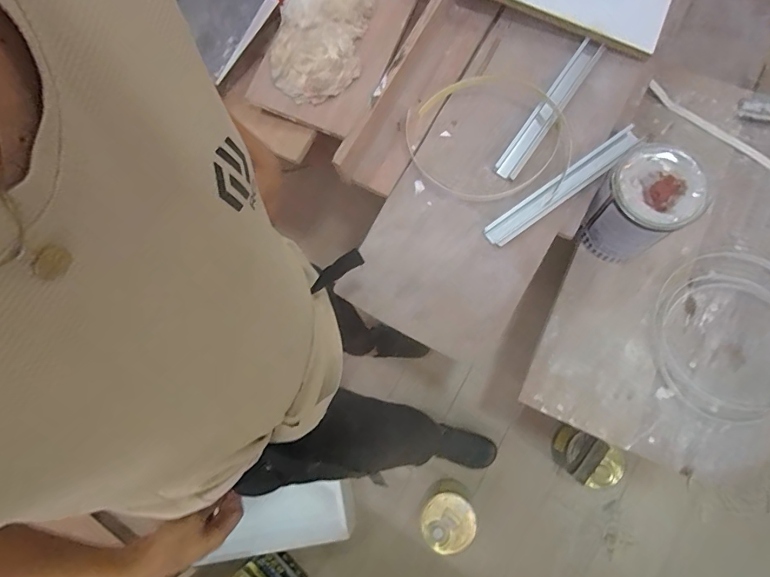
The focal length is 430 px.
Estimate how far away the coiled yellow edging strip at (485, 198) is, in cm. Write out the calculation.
Endpoints: (403, 138), (572, 139)
Actual size ≈ 31.8 cm
Size in pixels = sqrt((572 - 403)^2 + (139 - 138)^2) = 169 px
Distance = focal length * actual size / size in pixels = 430 * 31.8 / 169 = 80.9 cm
